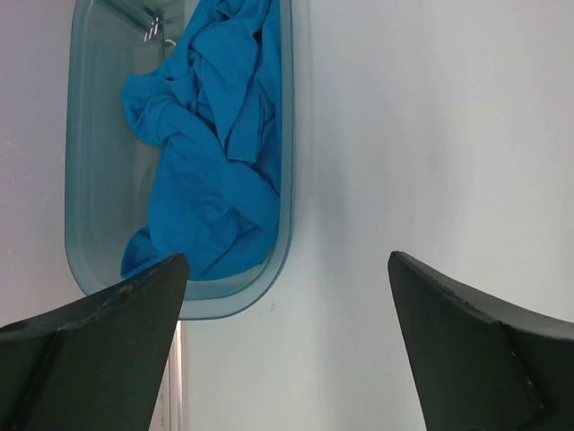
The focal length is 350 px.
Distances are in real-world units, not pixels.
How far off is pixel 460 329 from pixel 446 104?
25.4cm

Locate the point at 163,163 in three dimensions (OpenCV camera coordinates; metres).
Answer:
(-0.131, -0.056, 0.362)

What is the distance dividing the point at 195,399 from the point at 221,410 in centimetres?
3.3

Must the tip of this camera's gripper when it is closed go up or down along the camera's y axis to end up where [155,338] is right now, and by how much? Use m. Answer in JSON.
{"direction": "down", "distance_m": 0.022}

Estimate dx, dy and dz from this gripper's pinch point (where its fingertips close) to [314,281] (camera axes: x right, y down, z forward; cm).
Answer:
(2.5, 4.1, 17.8)

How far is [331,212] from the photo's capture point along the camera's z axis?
1.067 ft

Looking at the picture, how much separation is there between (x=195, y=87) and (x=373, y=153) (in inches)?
7.49

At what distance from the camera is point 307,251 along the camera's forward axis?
0.332 meters

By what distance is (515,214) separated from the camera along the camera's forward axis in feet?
0.872

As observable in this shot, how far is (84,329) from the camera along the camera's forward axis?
0.076 metres

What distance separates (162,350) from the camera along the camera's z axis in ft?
0.396

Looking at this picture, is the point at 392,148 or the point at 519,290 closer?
the point at 519,290

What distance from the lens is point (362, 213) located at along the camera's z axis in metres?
0.313

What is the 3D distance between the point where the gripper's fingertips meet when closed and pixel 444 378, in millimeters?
74

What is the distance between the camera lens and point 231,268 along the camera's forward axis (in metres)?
0.338

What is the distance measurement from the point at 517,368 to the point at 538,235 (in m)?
0.241

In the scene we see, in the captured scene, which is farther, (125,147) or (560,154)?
(125,147)

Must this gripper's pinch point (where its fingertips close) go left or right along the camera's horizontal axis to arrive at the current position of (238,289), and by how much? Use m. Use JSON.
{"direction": "left", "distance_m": 0.039}

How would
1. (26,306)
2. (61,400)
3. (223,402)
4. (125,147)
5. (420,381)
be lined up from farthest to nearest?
(125,147) > (223,402) > (26,306) > (420,381) > (61,400)

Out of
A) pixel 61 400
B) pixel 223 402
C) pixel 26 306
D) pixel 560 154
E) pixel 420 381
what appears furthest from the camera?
pixel 223 402

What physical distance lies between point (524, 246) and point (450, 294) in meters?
0.213

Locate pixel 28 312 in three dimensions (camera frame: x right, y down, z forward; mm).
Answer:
(-238, 85, 315)

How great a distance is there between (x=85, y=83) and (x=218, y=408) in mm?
373

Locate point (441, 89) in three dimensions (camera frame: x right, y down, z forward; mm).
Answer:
(128, -109, 293)

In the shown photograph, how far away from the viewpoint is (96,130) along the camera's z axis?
0.381m

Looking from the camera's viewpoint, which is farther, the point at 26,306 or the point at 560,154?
the point at 26,306

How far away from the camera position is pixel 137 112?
1.299ft
